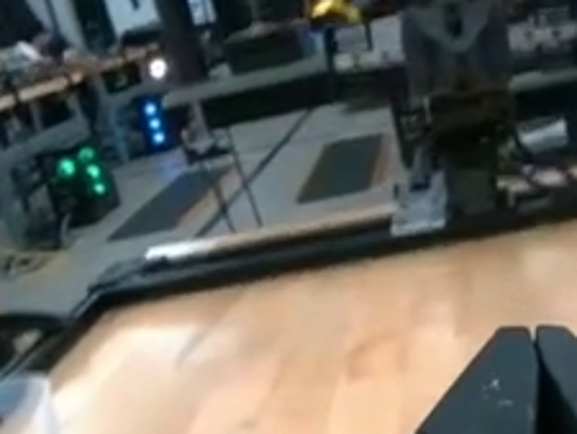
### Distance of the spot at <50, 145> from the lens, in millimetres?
Depth: 5373 mm.

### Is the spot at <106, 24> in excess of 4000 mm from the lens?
yes

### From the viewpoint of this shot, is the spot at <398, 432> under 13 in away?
no

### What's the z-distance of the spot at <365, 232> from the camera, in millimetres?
810 mm from the camera.

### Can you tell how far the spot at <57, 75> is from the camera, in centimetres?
It's about 560.5 cm away.

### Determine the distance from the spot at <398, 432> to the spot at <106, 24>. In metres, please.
Roughly 5.854 m.

